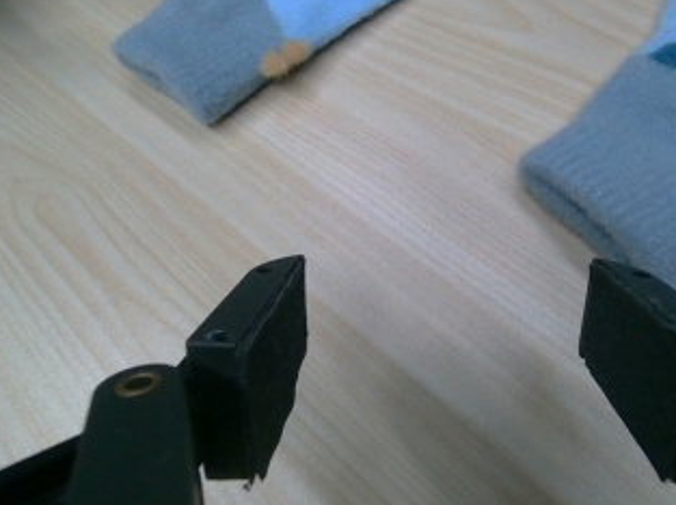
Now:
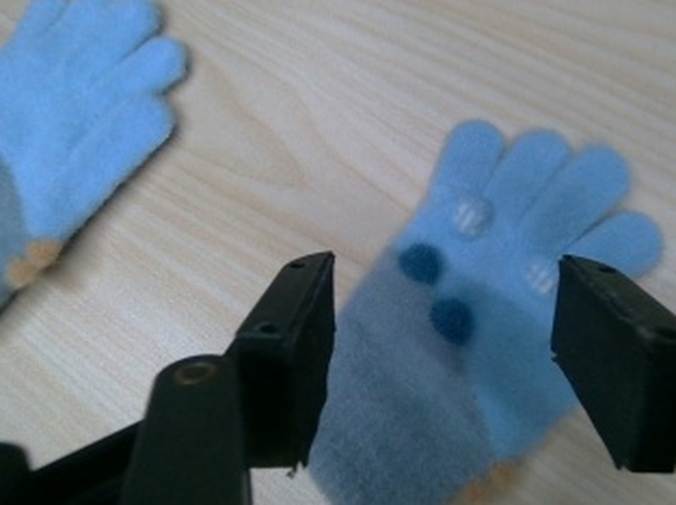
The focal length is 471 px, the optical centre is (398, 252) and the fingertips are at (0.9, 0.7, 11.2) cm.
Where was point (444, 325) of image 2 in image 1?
out of view
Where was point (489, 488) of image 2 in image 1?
out of view
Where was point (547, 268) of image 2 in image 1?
out of view
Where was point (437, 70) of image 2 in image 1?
out of view
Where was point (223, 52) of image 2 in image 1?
out of view
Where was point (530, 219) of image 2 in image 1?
out of view
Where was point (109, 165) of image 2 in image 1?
[356, 0]
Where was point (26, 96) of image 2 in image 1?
out of view
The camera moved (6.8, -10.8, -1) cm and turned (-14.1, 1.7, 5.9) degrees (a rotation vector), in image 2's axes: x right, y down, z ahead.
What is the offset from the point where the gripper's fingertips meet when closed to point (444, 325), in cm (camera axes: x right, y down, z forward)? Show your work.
Match in image 1: out of view, so can't triangulate
Depth: about 13.7 cm
Right of the camera = (x - centre x) * depth / focal length = (444 - 398) * 13.7 / 471 = 1.3 cm
Down from the camera = (y - centre y) * depth / focal length = (325 - 252) * 13.7 / 471 = 2.1 cm
Offset = (right, down, depth) - fingertips = (1.3, 2.1, 13.7) - (0.9, 0.7, 11.2) = (0.4, 1.4, 2.5) cm
Would closing now pinch that exact spot? no
